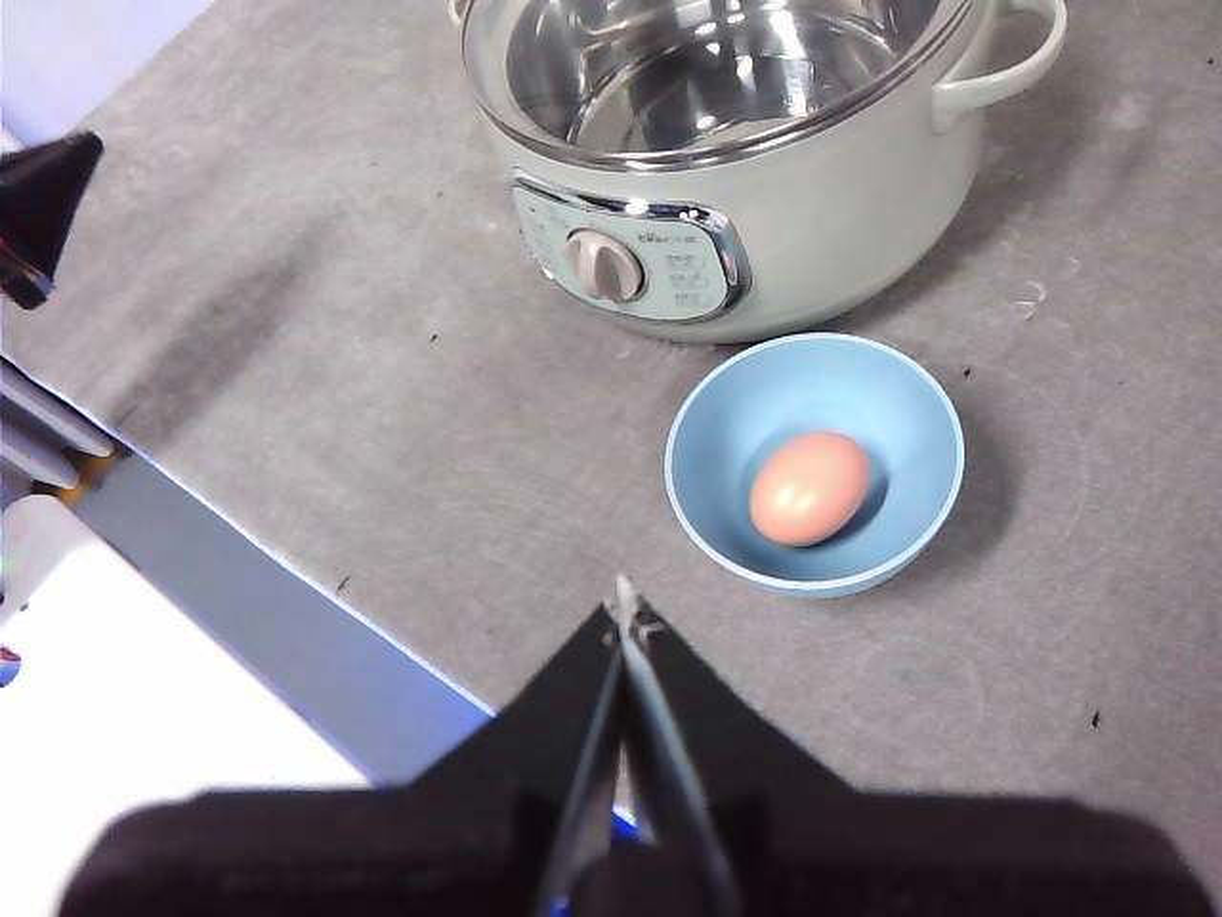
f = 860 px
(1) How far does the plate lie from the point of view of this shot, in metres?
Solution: approximately 0.391 m
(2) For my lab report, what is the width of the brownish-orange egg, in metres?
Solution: approximately 0.043 m
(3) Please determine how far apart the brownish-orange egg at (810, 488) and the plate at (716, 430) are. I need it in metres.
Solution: approximately 0.052 m
